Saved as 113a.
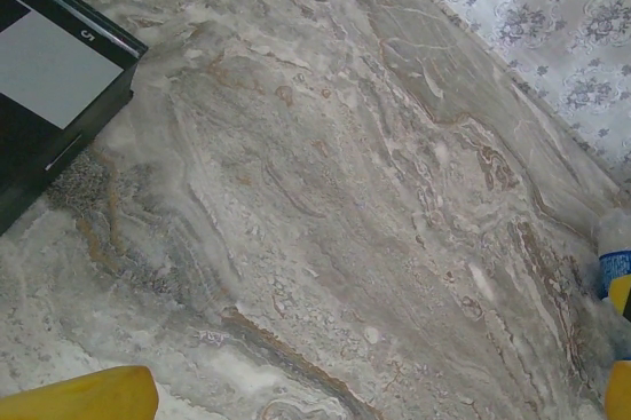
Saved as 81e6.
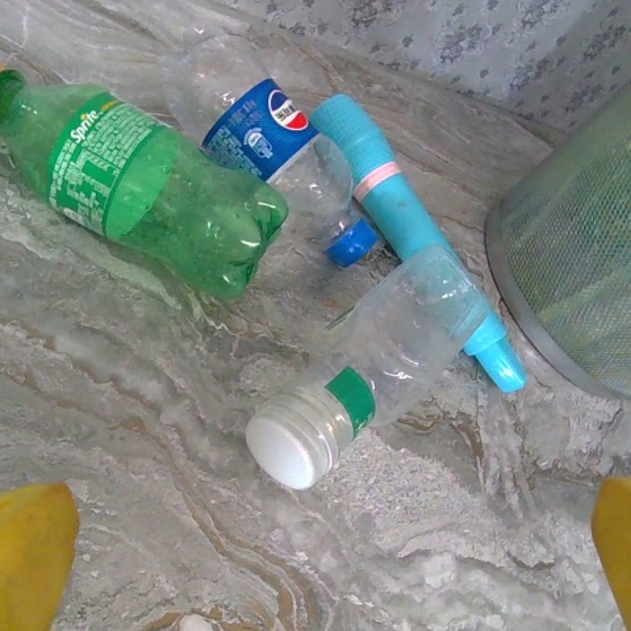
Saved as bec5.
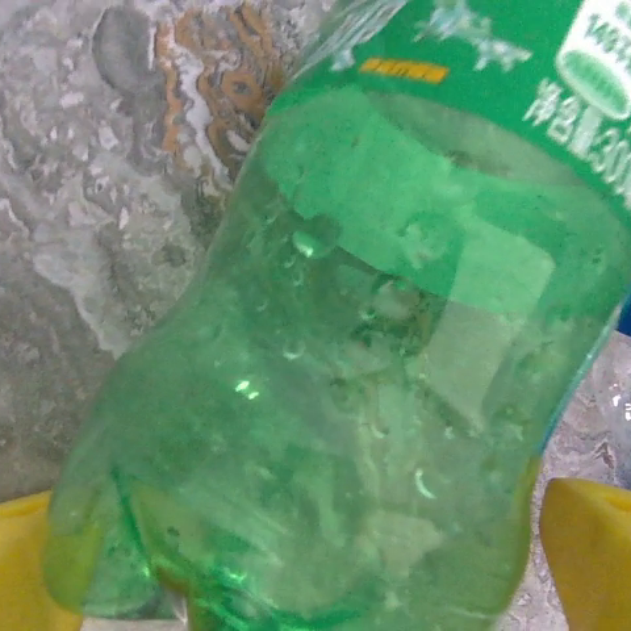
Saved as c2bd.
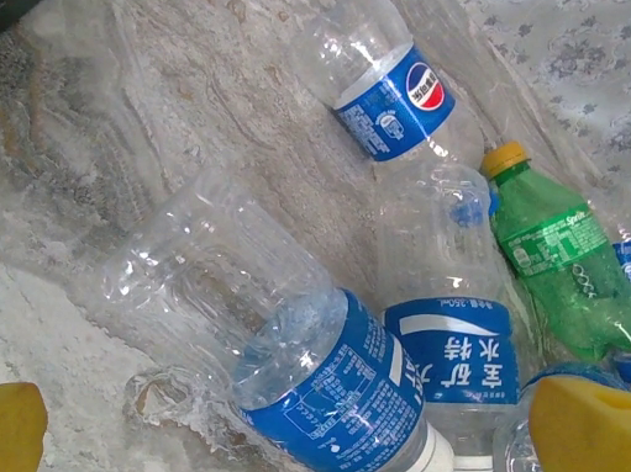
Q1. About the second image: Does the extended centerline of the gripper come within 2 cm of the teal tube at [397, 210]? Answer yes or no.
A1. no

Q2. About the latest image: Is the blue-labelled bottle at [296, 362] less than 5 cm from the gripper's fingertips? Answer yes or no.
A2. no

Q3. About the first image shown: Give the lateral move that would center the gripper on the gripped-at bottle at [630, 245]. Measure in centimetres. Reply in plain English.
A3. Looks like 23.0 cm right.

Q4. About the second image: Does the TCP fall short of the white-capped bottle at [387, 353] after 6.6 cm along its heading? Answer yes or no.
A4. yes

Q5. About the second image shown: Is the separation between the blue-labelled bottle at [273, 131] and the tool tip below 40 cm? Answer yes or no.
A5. yes

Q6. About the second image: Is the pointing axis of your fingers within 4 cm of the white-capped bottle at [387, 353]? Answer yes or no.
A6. no

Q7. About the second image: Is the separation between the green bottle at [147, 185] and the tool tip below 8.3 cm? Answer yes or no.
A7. no

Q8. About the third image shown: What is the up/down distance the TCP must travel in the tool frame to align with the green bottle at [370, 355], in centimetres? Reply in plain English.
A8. Move 4.1 cm up.

